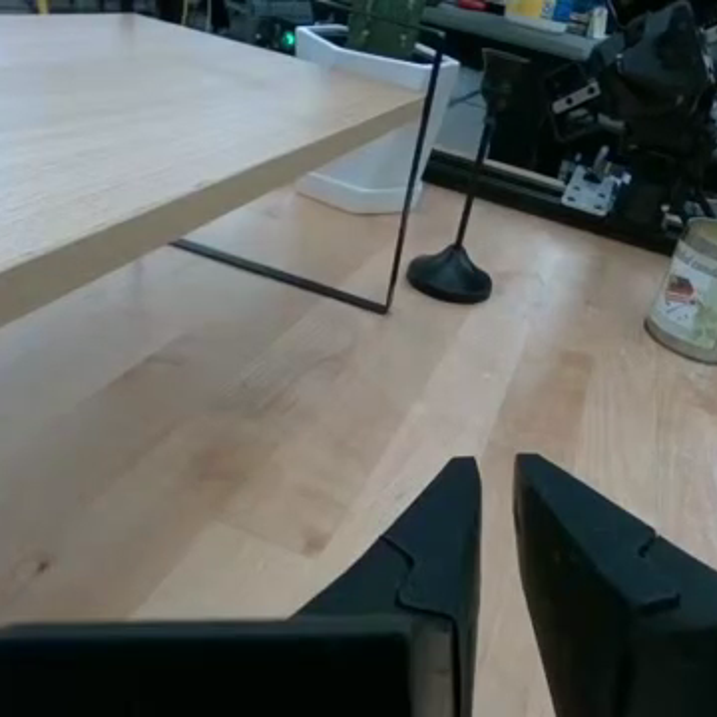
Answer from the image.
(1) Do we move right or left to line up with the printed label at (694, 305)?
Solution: Right.
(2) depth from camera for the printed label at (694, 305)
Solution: 0.475 m.
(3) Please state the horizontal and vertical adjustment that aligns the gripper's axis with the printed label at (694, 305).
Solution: 0.183 m to the right, then 0.065 m down.
